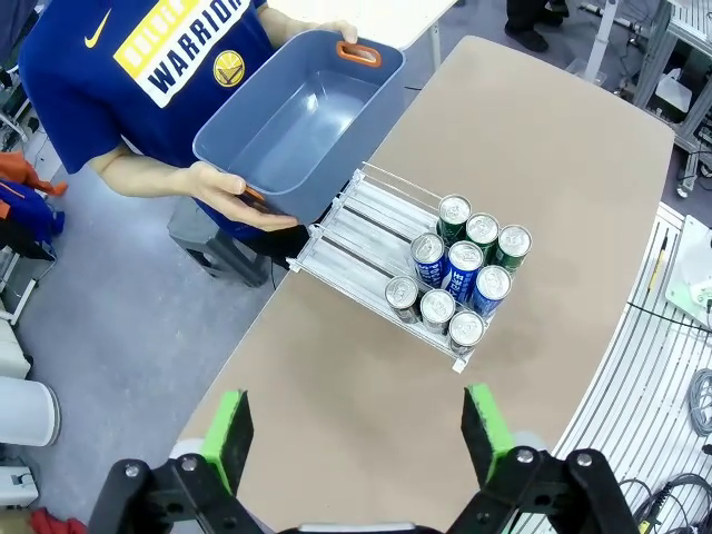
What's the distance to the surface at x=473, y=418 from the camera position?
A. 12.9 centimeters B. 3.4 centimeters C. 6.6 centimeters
A. 12.9 centimeters
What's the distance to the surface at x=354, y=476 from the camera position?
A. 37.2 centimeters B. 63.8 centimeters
B. 63.8 centimeters
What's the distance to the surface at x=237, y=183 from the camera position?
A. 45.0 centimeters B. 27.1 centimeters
A. 45.0 centimeters
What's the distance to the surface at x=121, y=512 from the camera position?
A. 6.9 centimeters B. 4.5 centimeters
A. 6.9 centimeters
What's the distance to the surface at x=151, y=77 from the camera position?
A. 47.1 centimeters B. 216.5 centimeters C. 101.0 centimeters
A. 47.1 centimeters
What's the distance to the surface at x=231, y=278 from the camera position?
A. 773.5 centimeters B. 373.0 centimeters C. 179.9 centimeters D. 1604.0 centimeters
C. 179.9 centimeters
